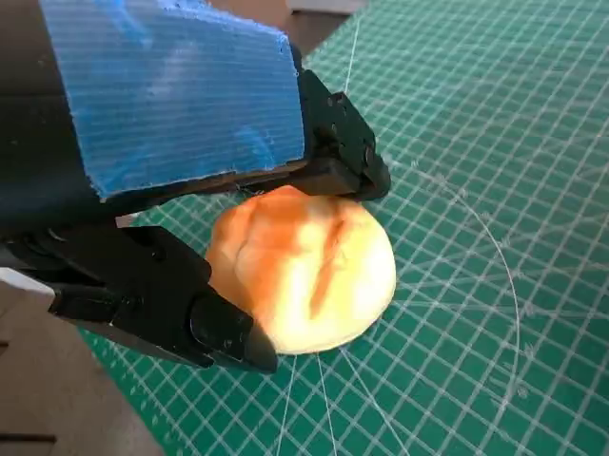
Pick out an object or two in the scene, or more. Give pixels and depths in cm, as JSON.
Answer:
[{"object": "round golden bun", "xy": [304, 271], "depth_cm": 13.6}]

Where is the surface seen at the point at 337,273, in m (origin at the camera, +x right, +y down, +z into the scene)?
(0.012, 0.016, 0.135)

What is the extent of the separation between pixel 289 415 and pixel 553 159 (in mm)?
164

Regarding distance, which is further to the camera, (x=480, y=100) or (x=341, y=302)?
(x=480, y=100)

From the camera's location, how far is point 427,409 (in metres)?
0.133

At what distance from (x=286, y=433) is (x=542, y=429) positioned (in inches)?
3.49

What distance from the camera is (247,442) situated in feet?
0.478

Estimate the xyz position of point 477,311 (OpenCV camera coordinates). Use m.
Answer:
(0.068, 0.032, 0.146)

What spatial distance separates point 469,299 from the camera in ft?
0.489

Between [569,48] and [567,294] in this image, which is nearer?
[567,294]

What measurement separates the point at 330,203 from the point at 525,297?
3.31 inches

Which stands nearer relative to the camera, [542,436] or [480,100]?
[542,436]

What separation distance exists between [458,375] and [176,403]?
0.386 ft

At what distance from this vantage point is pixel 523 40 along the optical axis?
220 mm

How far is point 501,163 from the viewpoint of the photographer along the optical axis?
0.178m

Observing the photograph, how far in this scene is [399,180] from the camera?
189 millimetres

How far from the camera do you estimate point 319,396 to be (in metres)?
0.146

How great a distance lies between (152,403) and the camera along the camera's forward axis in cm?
16.6
